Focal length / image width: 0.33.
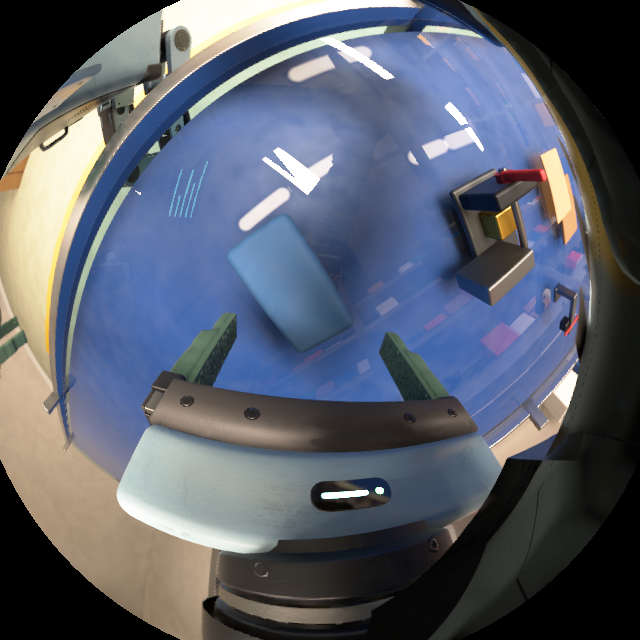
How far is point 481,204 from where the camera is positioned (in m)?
0.130

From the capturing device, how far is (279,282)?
0.553 feet

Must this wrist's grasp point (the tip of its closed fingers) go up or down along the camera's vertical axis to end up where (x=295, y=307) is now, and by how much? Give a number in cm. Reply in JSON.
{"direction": "up", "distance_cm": 2.2}

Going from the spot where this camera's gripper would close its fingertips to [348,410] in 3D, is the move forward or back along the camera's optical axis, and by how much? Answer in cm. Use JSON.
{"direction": "back", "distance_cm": 9.0}

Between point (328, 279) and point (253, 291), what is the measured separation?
0.064 meters

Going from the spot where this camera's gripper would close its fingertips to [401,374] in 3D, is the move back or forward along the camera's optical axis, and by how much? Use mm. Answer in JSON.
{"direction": "back", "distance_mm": 28}

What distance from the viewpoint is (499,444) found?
2.609 ft

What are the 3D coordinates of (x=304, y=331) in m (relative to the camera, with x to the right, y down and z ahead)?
(-0.014, 0.010, 0.190)

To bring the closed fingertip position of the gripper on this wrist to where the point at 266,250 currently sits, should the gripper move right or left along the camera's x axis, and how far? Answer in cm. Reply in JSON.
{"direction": "left", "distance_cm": 3.7}

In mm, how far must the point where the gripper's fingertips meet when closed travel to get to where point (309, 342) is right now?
45

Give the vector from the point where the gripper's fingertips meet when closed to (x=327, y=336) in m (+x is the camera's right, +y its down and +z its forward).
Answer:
(0.013, 0.004, 0.042)

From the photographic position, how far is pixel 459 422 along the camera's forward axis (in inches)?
2.33

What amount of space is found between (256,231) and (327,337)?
0.370ft

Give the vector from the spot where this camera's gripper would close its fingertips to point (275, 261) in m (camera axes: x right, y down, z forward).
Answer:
(-0.030, -0.058, 0.009)

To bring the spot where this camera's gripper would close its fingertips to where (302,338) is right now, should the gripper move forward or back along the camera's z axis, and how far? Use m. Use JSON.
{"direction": "forward", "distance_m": 0.041}

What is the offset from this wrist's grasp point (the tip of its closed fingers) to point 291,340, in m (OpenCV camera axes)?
(-0.021, 0.008, 0.042)

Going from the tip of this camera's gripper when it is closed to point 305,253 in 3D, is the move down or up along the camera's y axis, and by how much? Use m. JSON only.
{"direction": "up", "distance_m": 0.063}

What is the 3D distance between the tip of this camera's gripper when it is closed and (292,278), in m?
0.050

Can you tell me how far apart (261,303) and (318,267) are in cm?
5.8

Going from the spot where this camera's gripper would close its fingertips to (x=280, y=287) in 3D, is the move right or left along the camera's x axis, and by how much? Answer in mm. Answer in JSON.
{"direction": "left", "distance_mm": 27}
